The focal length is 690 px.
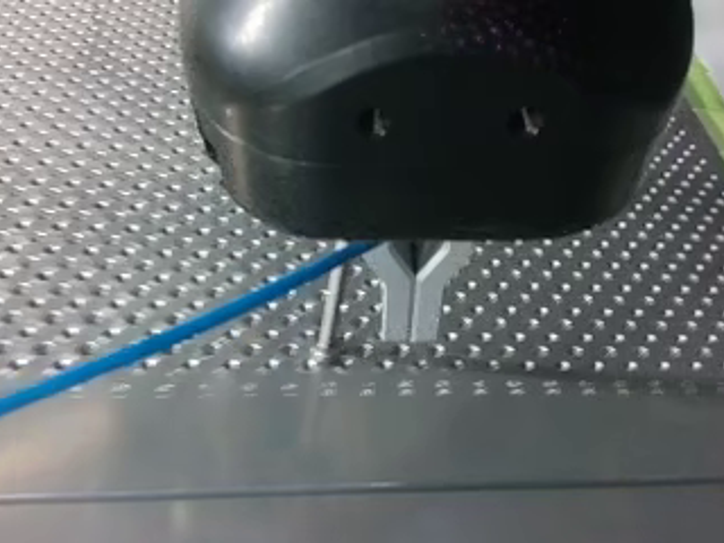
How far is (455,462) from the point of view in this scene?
32.5cm

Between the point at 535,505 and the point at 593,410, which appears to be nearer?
the point at 535,505

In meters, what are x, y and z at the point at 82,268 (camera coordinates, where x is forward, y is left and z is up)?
(0.380, 0.154, 0.002)

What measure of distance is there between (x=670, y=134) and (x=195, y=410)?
45.1 centimetres

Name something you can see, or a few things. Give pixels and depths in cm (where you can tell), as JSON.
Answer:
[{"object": "blue cable", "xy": [118, 358]}, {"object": "thin post", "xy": [329, 311], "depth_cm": 33.7}]

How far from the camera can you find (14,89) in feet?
1.614

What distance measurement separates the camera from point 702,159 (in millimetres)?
552

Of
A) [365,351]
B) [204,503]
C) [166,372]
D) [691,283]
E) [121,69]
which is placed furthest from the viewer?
[121,69]

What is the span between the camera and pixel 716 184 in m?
0.529

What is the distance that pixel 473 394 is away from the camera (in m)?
0.355

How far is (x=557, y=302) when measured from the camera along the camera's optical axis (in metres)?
0.416

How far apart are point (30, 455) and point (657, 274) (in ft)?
1.223

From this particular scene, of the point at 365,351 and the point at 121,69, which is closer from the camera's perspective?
the point at 365,351

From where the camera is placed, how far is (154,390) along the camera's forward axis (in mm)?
330

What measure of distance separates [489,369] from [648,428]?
3.36 inches

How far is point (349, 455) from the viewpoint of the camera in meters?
0.320

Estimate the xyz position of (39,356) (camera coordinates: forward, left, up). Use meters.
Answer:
(0.335, 0.157, -0.041)

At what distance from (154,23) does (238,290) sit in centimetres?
31.7
